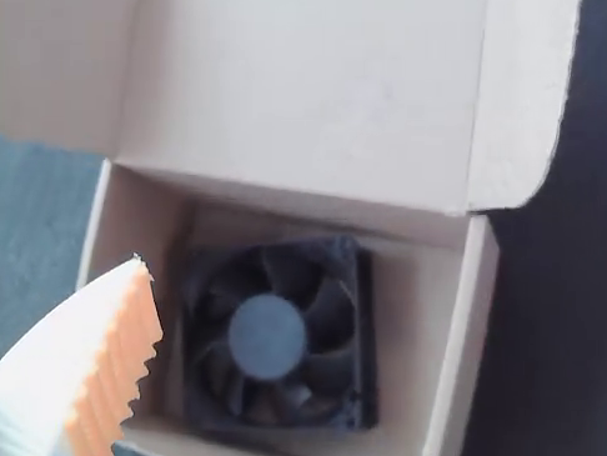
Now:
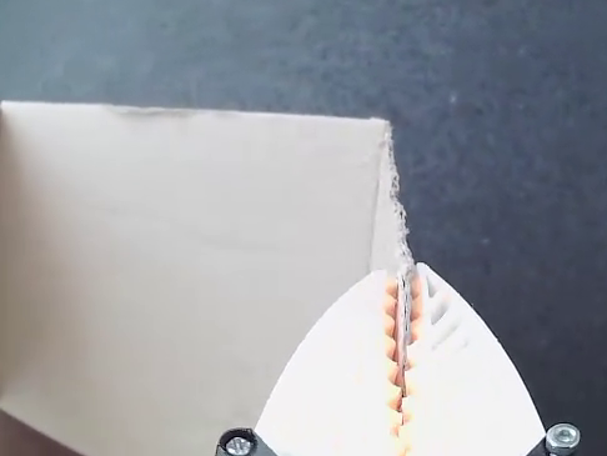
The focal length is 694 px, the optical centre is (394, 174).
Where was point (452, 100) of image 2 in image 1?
out of view
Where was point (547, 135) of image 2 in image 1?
out of view
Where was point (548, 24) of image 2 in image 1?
out of view
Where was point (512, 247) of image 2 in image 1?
hidden
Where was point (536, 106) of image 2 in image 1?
out of view
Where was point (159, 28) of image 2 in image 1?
out of view
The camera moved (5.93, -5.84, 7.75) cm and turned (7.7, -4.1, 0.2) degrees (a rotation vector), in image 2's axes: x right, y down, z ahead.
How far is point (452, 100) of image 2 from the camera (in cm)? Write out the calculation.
Same point in image 1: out of view, so can't triangulate
Depth by eye ≈ 33.0 cm
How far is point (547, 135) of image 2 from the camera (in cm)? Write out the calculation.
Same point in image 1: out of view, so can't triangulate
Depth by eye ≈ 30.8 cm
